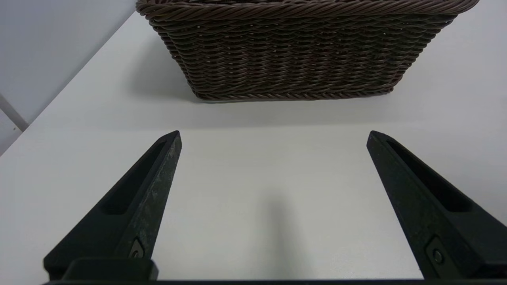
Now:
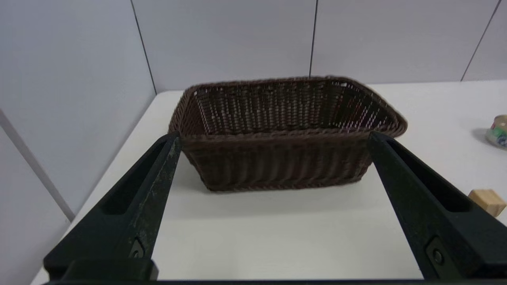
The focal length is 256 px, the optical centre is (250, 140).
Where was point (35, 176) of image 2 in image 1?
out of view
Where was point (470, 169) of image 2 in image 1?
out of view
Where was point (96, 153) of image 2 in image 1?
[56, 53]
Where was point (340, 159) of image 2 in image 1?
[374, 51]
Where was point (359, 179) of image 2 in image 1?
[390, 89]
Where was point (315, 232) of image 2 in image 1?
[334, 146]
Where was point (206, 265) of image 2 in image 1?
[190, 180]
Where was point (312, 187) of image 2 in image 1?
[329, 98]
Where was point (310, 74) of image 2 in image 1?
out of view
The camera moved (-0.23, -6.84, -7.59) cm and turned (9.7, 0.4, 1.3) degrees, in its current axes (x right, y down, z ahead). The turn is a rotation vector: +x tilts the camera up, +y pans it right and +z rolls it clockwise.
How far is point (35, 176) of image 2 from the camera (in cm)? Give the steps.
Same point in image 1: out of view, so can't triangulate
Estimated depth ~ 29.0 cm
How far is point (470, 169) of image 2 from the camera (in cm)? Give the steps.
Same point in image 1: out of view, so can't triangulate
Estimated depth ~ 38.0 cm
